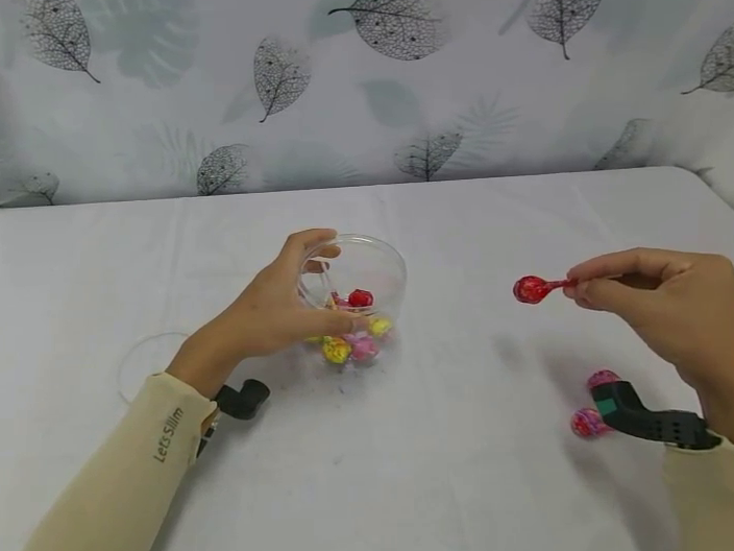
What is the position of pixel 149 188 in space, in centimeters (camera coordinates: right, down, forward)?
(-32.1, -14.3, 68.4)

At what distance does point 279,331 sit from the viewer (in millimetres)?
388

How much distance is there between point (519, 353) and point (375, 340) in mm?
148

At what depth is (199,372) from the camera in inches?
14.42

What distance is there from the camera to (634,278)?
1.380 feet

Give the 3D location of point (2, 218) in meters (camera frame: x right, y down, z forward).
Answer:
(-0.516, -0.089, 0.619)

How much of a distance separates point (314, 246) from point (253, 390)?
0.510 ft

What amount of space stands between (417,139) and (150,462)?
0.563m

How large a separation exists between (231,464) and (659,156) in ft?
2.490

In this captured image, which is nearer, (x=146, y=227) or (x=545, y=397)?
(x=545, y=397)

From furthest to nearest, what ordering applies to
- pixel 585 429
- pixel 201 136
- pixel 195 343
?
pixel 201 136, pixel 585 429, pixel 195 343

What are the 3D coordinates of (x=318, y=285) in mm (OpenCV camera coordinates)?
(-51, 11, 503)

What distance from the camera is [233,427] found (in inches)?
17.70

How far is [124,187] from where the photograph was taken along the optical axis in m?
0.671

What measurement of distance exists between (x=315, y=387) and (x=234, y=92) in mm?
420

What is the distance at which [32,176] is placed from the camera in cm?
60.9

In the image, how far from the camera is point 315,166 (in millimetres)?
717

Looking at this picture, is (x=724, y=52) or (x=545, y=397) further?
(x=724, y=52)

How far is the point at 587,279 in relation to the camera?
0.429 meters

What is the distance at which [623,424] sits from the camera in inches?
15.11

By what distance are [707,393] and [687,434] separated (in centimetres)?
3.2

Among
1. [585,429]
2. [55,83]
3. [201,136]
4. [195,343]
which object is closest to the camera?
[195,343]
